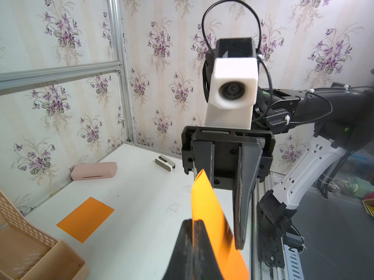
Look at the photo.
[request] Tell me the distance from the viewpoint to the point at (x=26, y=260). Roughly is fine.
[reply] approx. 0.43 m
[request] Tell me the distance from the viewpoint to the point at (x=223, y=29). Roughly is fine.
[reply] approx. 0.61 m
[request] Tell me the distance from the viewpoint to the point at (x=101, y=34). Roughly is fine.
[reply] approx. 0.70 m
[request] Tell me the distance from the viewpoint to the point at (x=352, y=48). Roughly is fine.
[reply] approx. 0.49 m
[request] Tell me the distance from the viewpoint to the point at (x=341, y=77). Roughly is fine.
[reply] approx. 0.53 m
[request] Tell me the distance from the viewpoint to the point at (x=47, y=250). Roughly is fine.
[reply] approx. 0.45 m
